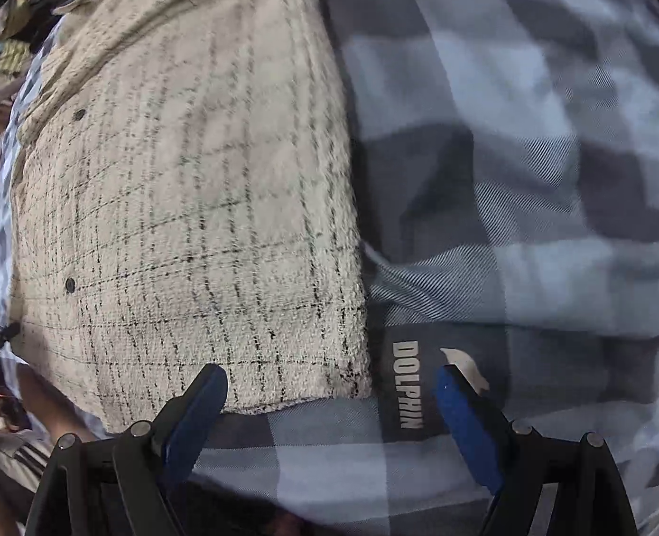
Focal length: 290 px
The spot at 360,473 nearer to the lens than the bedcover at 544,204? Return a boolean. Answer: false
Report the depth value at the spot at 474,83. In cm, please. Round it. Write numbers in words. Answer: eleven centimetres
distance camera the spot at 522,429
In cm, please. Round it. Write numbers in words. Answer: six centimetres
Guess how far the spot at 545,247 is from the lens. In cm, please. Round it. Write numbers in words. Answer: ten centimetres
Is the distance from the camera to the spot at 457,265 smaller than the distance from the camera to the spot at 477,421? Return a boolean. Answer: false
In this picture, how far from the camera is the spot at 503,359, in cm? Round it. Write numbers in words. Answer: eleven centimetres
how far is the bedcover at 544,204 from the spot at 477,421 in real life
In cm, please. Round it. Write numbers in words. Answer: ten centimetres
